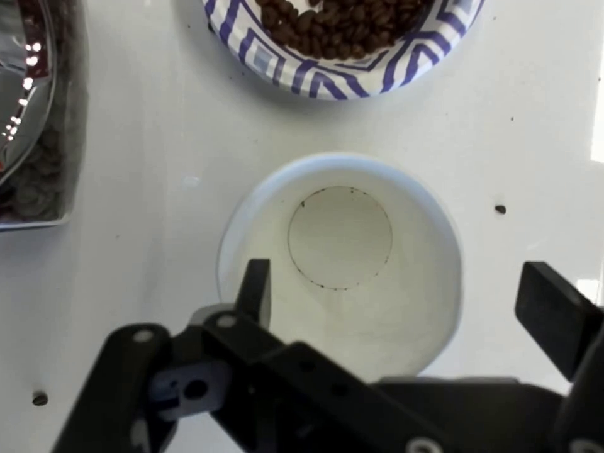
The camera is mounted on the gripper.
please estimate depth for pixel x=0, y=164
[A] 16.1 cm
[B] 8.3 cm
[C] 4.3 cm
[A]
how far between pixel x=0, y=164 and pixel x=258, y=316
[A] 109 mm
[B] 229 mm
[A]
